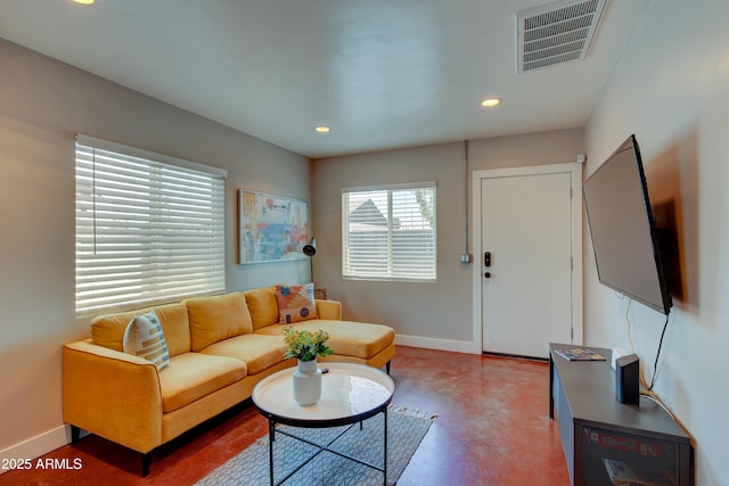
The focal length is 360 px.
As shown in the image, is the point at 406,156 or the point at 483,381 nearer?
the point at 483,381

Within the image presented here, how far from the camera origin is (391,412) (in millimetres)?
2713

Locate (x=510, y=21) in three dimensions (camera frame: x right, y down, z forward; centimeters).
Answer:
(78, -119, 191)

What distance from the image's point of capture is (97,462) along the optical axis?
2.12m

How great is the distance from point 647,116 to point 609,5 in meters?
0.59

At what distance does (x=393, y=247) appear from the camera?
4.56m

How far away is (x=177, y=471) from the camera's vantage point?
203 centimetres

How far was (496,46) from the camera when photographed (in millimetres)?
2152

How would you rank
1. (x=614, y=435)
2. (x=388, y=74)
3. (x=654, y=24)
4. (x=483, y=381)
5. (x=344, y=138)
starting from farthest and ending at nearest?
(x=344, y=138)
(x=483, y=381)
(x=388, y=74)
(x=654, y=24)
(x=614, y=435)

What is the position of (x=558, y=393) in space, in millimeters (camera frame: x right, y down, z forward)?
(1181, 914, 2170)

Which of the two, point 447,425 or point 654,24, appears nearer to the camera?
point 654,24

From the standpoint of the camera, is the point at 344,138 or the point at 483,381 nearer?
the point at 483,381

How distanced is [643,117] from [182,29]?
254 cm

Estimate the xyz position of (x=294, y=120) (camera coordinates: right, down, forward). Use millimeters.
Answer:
(-672, -1179, 3420)

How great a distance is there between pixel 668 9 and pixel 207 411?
3.24m

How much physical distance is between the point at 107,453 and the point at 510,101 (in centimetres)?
384

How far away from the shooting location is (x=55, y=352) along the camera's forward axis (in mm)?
2277

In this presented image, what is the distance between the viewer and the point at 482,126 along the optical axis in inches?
143

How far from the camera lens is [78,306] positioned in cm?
241

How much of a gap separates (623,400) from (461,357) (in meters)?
2.45

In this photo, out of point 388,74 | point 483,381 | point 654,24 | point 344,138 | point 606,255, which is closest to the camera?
point 654,24

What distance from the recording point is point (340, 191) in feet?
15.9

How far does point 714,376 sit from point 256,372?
8.38ft
